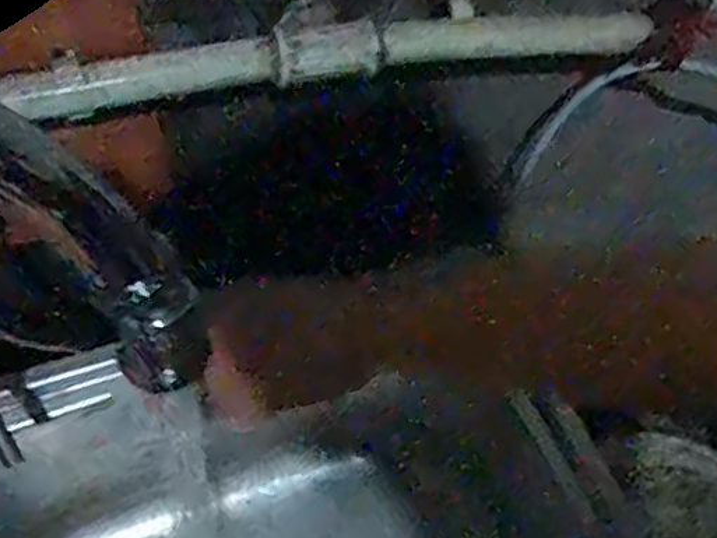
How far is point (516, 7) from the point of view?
0.506 m

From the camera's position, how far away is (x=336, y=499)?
644 mm

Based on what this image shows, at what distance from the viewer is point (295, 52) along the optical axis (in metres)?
0.460

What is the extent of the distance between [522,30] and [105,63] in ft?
0.825

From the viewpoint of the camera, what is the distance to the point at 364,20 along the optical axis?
0.466m

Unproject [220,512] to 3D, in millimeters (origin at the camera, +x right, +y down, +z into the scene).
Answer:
(-106, 185, 628)

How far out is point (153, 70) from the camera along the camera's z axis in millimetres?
445

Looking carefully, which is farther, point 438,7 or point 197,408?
point 197,408

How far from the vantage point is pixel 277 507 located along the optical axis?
637 mm

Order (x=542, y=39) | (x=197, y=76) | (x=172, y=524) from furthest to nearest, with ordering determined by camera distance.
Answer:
1. (x=172, y=524)
2. (x=542, y=39)
3. (x=197, y=76)

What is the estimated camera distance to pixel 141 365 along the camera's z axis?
0.639m

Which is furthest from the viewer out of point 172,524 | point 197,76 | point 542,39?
point 172,524

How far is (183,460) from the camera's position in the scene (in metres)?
0.636

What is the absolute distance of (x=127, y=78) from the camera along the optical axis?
17.42 inches

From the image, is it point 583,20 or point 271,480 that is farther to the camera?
point 271,480

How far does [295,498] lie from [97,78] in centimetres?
35.7

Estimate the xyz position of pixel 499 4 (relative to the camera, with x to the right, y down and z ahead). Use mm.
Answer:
(86, -161, 500)

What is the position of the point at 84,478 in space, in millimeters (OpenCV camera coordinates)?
(-204, 156, 611)

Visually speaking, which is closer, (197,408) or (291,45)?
(291,45)

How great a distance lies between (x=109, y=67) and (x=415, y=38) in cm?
17.4

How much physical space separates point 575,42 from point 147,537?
46.1 cm

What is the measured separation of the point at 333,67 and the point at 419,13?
0.064 meters

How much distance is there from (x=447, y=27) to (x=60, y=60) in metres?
0.223
